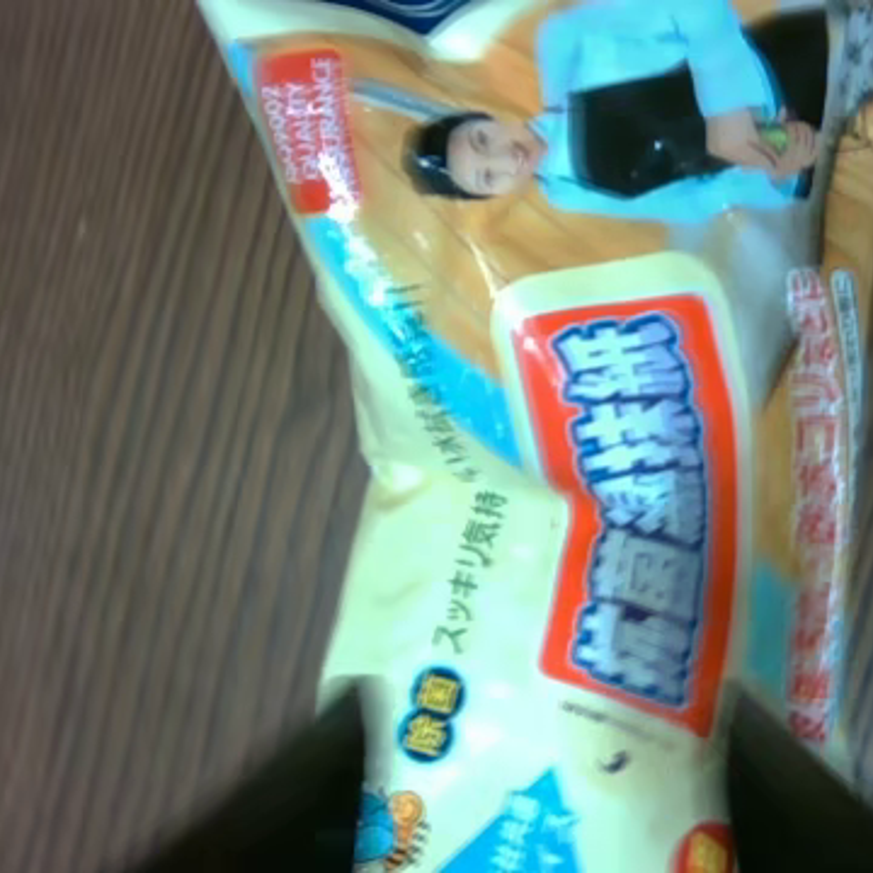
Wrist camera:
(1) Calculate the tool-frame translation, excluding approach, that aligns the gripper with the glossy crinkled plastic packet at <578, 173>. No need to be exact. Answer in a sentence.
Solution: The sideways and vertical offset from the gripper's axis to the glossy crinkled plastic packet at <578, 173> is 1 cm right and 6 cm up.
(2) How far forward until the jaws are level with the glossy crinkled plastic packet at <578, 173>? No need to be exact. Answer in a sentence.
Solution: The glossy crinkled plastic packet at <578, 173> lies ahead of the gripper tips, along the gripper axis, by 6 cm.
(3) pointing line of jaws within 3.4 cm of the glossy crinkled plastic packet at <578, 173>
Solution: no
